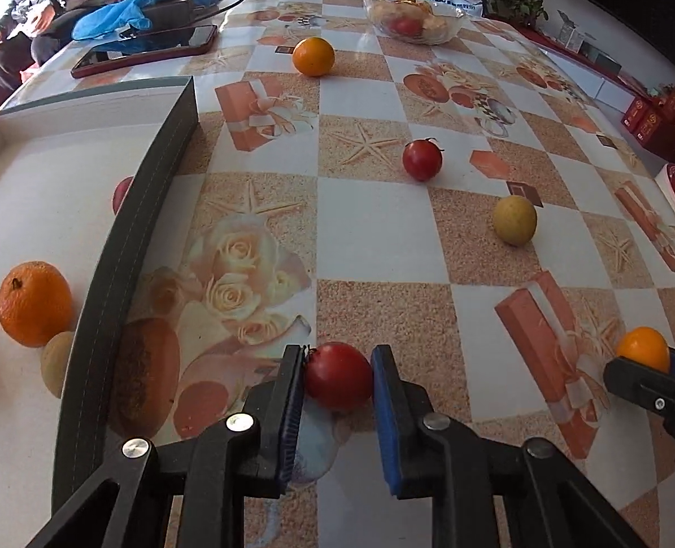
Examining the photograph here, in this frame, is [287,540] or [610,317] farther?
[610,317]

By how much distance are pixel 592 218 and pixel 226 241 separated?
24.6 cm

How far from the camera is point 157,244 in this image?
0.151 metres

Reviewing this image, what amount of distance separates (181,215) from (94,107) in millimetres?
129

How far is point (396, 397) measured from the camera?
0.292 ft

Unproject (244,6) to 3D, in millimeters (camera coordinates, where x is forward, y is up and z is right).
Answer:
(361, 368, -128)

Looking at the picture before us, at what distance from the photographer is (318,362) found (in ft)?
0.364

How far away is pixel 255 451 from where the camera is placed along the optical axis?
0.232ft

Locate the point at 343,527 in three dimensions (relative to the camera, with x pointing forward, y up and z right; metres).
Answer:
(0.099, -0.090, 0.002)

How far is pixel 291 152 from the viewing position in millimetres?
194

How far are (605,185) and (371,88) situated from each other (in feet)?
0.731

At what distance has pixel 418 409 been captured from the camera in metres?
0.086

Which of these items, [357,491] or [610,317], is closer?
[357,491]

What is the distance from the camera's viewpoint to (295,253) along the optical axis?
15.7 cm

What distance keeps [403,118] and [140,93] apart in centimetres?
18.4

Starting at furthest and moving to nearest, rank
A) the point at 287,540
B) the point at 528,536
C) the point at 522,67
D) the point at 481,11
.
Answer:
the point at 481,11
the point at 522,67
the point at 287,540
the point at 528,536

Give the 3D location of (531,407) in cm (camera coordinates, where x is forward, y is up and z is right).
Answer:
(13.0, -6.0, 8.7)

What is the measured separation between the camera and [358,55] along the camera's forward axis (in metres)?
0.285

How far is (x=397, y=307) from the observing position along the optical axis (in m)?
0.149

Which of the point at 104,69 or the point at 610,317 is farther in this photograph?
the point at 104,69

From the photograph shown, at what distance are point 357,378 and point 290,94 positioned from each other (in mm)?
210

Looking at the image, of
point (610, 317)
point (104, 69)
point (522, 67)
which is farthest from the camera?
point (522, 67)

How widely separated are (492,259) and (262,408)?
13.9cm
